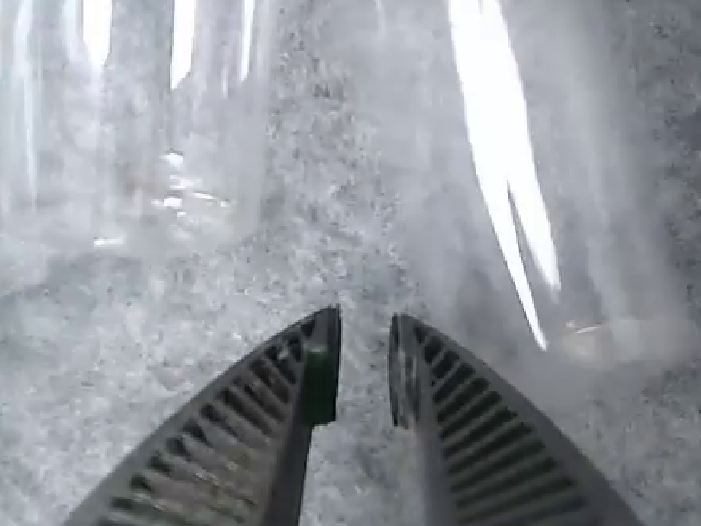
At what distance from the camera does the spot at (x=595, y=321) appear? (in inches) 5.8 in.
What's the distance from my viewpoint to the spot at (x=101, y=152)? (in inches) About 5.9 in from the camera.
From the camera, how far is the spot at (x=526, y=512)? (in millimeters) The spot at (x=526, y=512) sits about 86 mm away.
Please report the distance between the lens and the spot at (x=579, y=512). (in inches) Its depth is about 3.3 in.
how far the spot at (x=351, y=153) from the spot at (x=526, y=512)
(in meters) roughly 0.086 m
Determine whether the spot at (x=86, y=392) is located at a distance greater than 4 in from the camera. yes
